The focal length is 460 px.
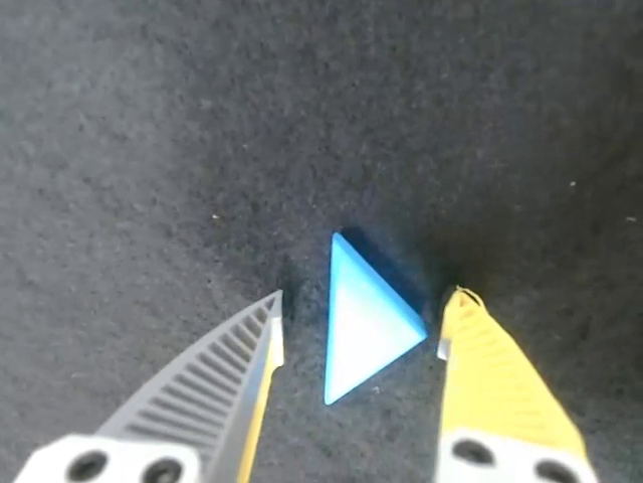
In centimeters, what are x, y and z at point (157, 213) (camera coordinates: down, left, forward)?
(-0.5, 3.5, 10.5)

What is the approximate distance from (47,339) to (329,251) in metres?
0.079

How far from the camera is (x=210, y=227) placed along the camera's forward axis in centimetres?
10.6

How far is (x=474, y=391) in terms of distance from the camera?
88 millimetres

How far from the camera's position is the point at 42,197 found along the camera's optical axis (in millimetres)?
105

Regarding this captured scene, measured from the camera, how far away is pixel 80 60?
0.305 feet

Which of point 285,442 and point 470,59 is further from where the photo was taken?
point 285,442

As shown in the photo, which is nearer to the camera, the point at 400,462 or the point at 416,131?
the point at 416,131

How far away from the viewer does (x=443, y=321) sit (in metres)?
0.113

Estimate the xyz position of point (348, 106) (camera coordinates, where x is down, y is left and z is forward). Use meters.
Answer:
(-0.027, -0.008, 0.094)

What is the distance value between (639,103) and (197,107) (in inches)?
3.55

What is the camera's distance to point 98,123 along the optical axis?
9.8 cm

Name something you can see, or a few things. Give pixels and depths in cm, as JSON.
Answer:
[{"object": "black worktop", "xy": [151, 121], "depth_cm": 9.7}]

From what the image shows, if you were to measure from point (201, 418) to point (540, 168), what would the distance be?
0.085 m

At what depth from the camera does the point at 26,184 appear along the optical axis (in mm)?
104

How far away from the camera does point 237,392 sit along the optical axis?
8.9cm

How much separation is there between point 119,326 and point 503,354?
0.093 metres

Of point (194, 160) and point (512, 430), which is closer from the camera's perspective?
point (512, 430)
